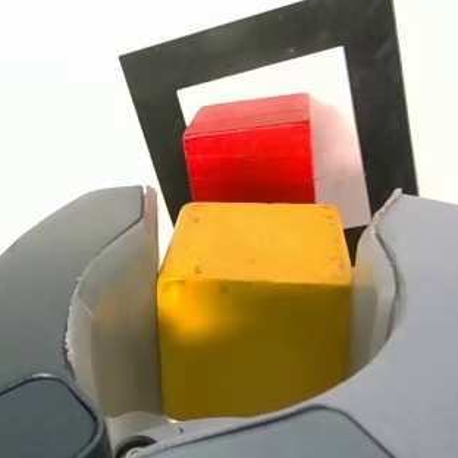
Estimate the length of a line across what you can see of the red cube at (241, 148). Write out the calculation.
Physical size ≈ 4.1 cm
Edges: (184, 148), (313, 148)
Apparent size = 313 − 184 = 129 px
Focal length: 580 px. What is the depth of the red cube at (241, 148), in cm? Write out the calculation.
Depth = focal length × physical size / apparent size = 580 × 4.1 / 129 = 18.4 cm
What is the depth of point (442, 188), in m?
0.214
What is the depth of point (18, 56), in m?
0.225
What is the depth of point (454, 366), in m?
0.065
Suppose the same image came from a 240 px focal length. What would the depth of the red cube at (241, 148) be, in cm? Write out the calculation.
Depth = focal length × physical size / apparent size = 240 × 4.1 / 129 = 7.6 cm
